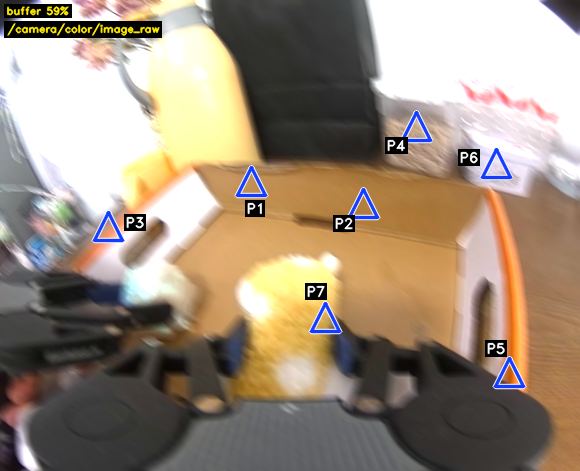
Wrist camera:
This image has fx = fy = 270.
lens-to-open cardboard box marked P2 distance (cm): 24.7
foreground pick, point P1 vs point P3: point P1
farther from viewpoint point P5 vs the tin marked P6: tin marked P6
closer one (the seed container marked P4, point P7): point P7
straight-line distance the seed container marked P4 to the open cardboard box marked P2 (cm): 16.4
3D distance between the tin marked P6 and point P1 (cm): 32.3
